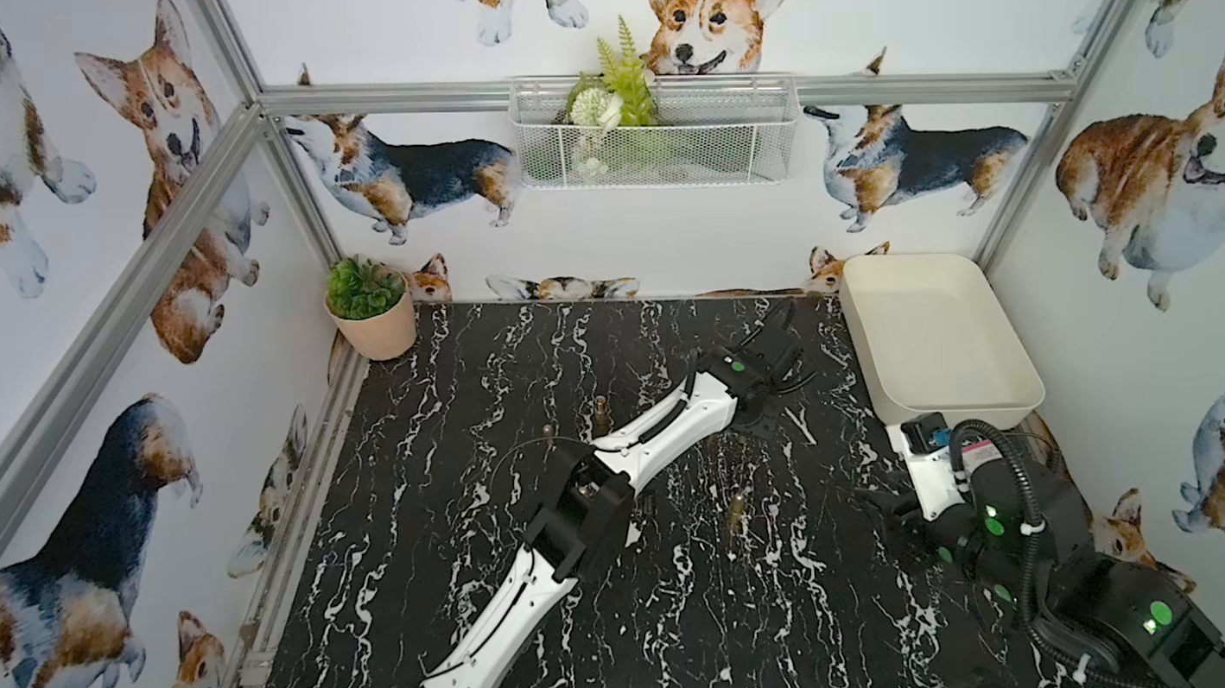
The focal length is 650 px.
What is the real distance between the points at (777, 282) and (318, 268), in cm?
84.1
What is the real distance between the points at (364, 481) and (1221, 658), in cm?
99.8
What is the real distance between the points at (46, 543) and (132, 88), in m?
0.490
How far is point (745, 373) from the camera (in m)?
0.749
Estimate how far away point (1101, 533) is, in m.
0.941
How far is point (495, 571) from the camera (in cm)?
90.3
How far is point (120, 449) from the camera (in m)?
0.684
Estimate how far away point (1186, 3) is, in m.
0.789
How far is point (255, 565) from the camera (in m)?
0.945
